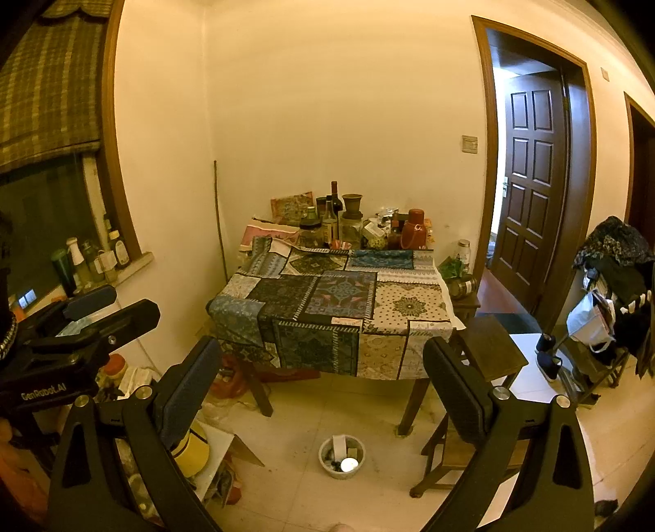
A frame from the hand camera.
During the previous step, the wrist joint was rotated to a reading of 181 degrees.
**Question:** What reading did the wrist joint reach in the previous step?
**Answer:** The wrist joint reached a reading of 181 degrees.

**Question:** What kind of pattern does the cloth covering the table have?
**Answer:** A patchwork of ornate squares

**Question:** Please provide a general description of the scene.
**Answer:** The photo shows a cluttered room with pale walls and a light tiled floor, seen past black gripper parts in the foreground. A cloth-covered table with bottles, jars and other items behind it stands against the wall, with a window on the left and a dark door on the right. Wooden stools, a small white bin and a chair piled with belongings are also visible.

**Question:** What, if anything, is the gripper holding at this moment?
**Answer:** The gripper does not appear to be holding anything.

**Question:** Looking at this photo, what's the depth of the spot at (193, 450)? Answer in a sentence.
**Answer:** The spot at (193, 450) sits 49.8 centimeters from the camera.

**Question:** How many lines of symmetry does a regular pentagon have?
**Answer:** Five lines of symmetry

